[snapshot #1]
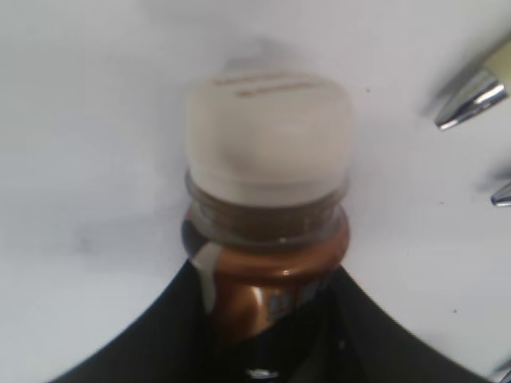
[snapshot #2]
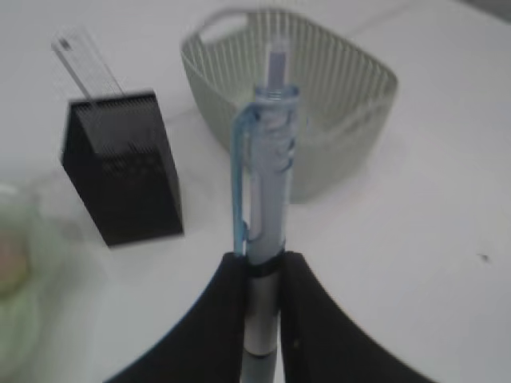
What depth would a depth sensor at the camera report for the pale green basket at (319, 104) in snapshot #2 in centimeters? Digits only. 48.2
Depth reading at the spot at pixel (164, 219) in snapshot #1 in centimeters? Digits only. 12.0
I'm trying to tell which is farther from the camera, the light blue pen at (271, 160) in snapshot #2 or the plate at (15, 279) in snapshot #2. plate
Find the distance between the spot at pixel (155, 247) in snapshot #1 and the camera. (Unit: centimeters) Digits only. 12.6
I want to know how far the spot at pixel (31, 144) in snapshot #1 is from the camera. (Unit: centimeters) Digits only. 10.5
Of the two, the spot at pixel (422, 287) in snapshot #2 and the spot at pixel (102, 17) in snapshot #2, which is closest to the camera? spot at pixel (422, 287) in snapshot #2
